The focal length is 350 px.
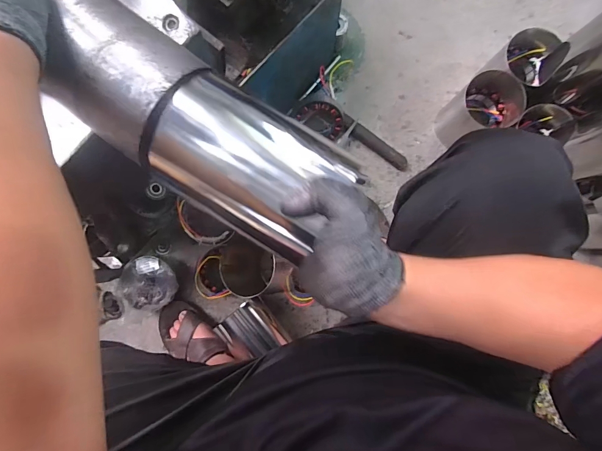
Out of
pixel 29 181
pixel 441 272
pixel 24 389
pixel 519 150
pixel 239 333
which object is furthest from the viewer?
pixel 239 333

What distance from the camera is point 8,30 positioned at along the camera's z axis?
0.246m

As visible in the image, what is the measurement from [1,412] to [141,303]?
2.253 feet

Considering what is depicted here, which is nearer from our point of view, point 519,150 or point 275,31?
point 519,150

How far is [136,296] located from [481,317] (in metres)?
0.724

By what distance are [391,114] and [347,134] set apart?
0.130 meters

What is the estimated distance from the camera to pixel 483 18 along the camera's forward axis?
0.887 metres

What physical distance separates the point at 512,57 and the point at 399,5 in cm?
30.5

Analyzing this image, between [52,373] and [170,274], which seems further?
[170,274]

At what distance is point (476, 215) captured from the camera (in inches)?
14.07

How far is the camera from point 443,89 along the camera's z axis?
85.8 cm

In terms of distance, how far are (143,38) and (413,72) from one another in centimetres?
72.0

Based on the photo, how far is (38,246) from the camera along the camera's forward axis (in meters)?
0.187

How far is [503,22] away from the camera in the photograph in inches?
34.90

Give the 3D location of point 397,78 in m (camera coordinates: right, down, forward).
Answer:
(0.238, -0.361, 0.858)

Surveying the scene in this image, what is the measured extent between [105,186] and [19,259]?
56.8 cm

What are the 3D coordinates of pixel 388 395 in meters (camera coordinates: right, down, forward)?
(0.075, 0.147, 0.301)

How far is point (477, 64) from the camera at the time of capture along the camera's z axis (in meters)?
0.852

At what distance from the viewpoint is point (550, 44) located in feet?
2.382

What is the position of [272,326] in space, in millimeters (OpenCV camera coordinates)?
(-62, 219, 756)

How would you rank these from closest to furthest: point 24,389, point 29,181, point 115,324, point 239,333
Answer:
1. point 24,389
2. point 29,181
3. point 239,333
4. point 115,324

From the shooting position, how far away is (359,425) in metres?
0.276
